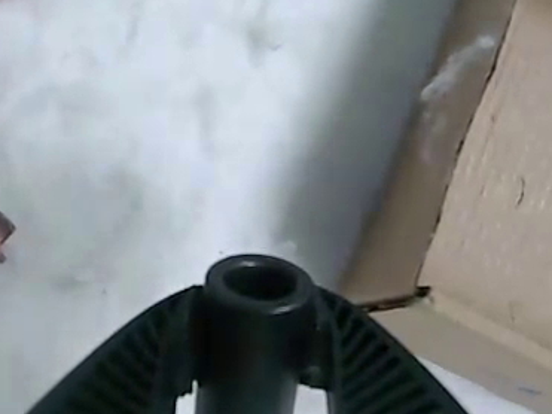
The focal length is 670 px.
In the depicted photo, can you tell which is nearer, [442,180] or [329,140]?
[442,180]

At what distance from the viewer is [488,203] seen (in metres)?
0.194

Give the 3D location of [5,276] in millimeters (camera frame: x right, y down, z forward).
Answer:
(-66, 17, 167)

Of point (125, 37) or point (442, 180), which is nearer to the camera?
point (442, 180)

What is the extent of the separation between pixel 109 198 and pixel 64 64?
39 mm

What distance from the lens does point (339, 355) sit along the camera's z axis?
11.0 cm

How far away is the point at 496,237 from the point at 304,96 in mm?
69

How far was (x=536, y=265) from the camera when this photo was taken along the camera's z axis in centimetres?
19.1

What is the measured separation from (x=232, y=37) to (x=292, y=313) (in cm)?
10.6

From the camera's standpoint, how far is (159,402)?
0.098m

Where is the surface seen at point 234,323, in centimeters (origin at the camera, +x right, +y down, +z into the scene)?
(-0.7, 2.0, 11.4)

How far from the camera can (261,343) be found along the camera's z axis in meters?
0.114

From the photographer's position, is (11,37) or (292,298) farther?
(11,37)

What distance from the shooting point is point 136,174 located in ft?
0.589

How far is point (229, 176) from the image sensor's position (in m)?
0.184

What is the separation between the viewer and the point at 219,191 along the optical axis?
7.18 inches

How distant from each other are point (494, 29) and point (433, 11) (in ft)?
0.181

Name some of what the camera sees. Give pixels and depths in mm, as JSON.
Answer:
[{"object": "sleeve", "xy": [252, 386], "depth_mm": 118}]
